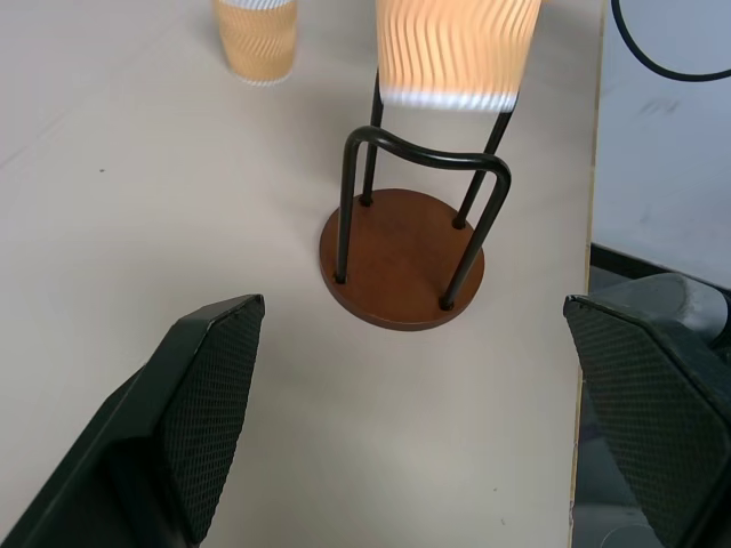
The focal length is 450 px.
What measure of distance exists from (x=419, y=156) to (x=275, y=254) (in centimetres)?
13.7

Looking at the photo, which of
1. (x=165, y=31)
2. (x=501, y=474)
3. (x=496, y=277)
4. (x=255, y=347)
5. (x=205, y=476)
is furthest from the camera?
(x=165, y=31)

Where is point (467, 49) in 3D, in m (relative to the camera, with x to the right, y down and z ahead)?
(0.035, -0.079, 0.155)

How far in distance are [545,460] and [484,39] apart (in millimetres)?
200

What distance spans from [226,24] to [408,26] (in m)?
0.24

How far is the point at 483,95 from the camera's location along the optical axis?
0.543ft

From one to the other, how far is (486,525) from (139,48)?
0.44m

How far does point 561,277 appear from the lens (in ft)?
0.96

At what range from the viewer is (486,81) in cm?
16.3

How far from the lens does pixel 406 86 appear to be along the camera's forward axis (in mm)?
166

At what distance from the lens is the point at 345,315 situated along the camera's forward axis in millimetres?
265

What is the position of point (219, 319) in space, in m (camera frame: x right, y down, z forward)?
(-0.026, 0.008, 0.081)

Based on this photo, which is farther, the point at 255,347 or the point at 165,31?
the point at 165,31

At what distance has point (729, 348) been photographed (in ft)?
1.31

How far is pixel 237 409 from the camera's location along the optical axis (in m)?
0.09

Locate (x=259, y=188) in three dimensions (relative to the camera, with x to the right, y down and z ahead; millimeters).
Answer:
(-73, -61, 312)

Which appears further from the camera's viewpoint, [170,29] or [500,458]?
[170,29]

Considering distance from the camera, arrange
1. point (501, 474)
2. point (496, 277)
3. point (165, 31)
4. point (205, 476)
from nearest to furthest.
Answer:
point (205, 476) < point (501, 474) < point (496, 277) < point (165, 31)

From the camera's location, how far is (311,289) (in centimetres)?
27.3

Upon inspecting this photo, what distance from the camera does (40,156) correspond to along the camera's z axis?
31.1cm

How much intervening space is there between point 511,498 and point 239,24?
35.6cm

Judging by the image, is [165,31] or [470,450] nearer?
[470,450]

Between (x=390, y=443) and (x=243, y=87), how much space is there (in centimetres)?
30.3
